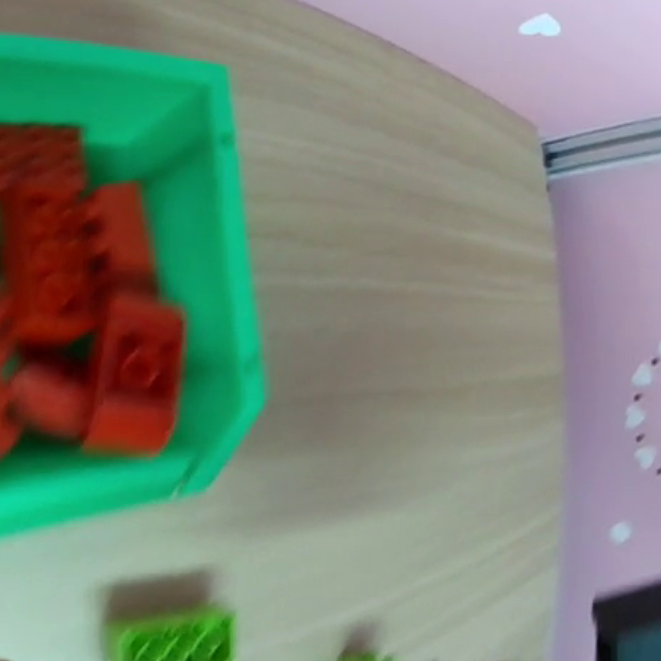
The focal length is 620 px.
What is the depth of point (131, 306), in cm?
22.9
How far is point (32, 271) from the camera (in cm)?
22.2
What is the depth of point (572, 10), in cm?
32.3
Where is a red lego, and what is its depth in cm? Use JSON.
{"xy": [136, 364], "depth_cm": 22.9}
